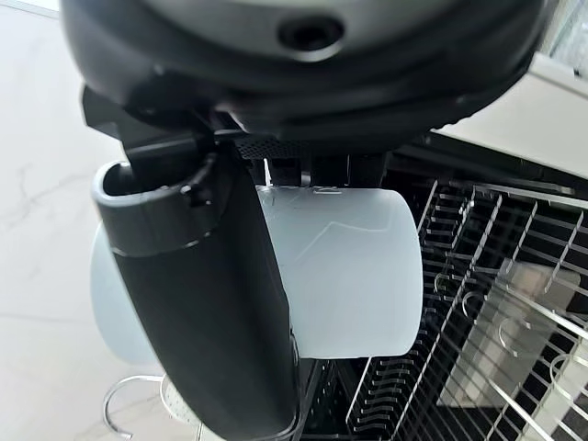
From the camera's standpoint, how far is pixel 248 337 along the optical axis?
0.07 metres

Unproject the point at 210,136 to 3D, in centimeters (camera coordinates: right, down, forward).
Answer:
(-1.8, -2.0, 6.0)

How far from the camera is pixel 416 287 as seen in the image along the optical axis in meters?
0.10

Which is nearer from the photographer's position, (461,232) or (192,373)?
(192,373)

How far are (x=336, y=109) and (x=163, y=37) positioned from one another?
0.098 ft

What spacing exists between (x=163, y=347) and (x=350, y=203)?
80mm

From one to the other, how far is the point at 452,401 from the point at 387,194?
0.55 metres

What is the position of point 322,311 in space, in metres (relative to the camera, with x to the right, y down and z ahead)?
(0.011, 0.028, 0.098)

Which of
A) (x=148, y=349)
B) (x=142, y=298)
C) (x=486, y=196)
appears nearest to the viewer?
(x=142, y=298)

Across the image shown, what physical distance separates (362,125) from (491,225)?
444 millimetres

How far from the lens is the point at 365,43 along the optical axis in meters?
0.04

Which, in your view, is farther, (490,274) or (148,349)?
(490,274)

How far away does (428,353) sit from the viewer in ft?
1.53

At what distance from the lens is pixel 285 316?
8.5cm

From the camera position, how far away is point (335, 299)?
0.322 feet

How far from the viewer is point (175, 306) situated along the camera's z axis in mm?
63

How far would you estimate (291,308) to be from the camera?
9.5 cm

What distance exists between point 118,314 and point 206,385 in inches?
1.78

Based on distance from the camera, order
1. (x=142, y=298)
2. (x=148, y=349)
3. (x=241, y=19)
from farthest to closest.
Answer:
(x=148, y=349) > (x=142, y=298) > (x=241, y=19)

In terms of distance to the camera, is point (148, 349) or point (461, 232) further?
point (461, 232)

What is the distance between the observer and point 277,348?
0.260ft

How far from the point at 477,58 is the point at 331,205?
6.8 centimetres

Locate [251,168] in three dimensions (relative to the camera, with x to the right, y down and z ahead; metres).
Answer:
(-0.017, -0.025, 0.113)
